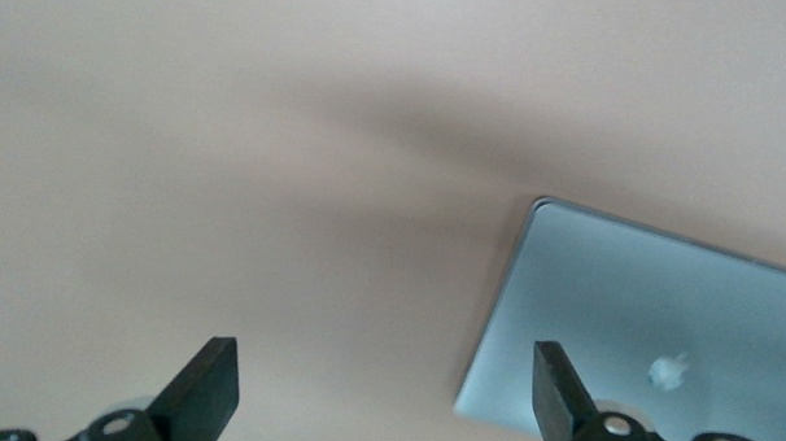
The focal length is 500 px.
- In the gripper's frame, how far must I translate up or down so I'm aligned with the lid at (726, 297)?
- down by 6.6 centimetres
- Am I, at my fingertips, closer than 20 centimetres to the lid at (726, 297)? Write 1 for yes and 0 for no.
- 0
